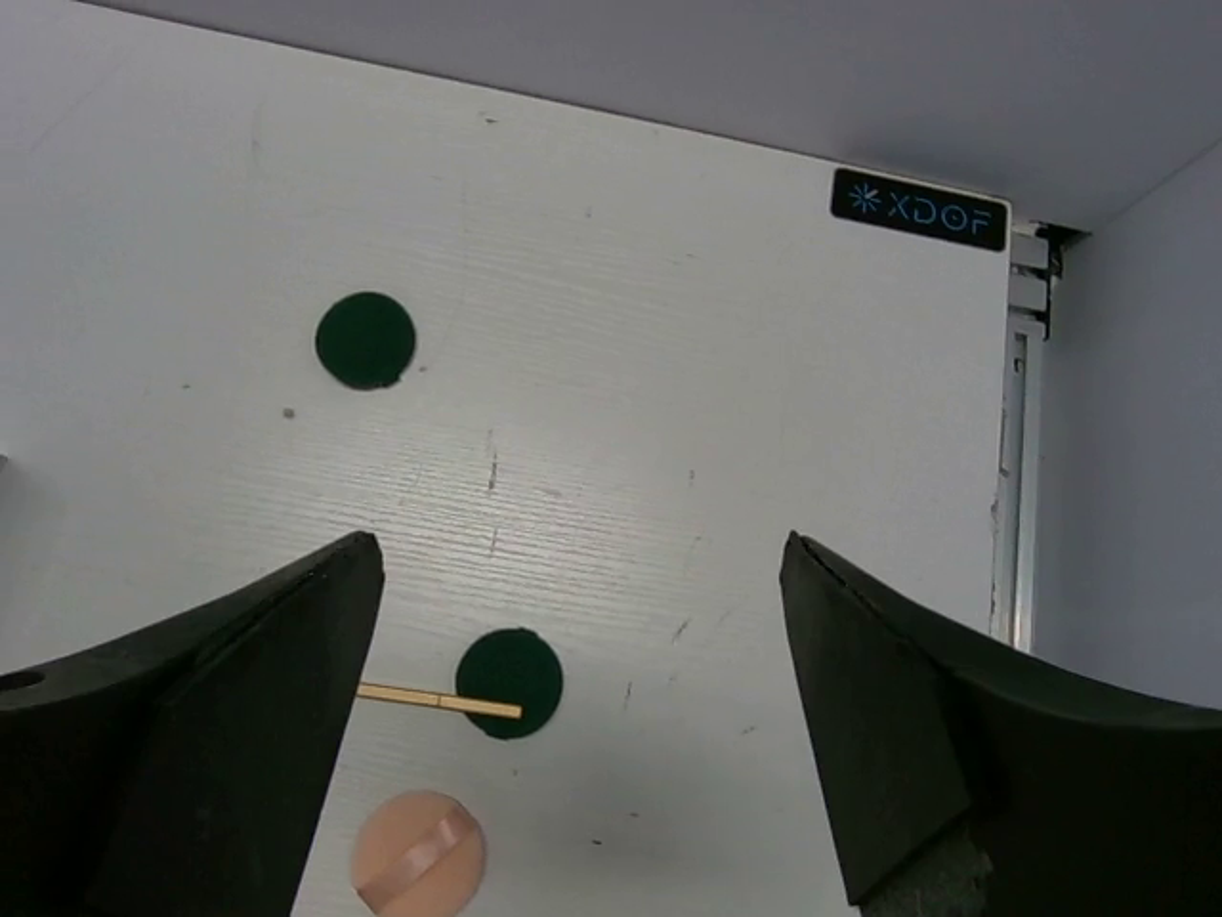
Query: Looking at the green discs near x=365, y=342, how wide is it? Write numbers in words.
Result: Fifty-three millimetres
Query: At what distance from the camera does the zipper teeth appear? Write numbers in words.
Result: Can't see any zipper teeth
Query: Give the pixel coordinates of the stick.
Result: x=436, y=702
